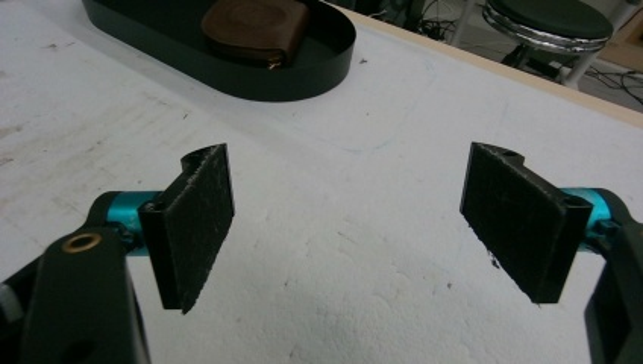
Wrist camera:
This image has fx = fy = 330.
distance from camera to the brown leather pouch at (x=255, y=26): 29 cm
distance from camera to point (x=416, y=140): 25 cm
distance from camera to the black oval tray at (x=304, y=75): 26 cm
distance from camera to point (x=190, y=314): 15 cm
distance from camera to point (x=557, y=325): 17 cm
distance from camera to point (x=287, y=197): 20 cm
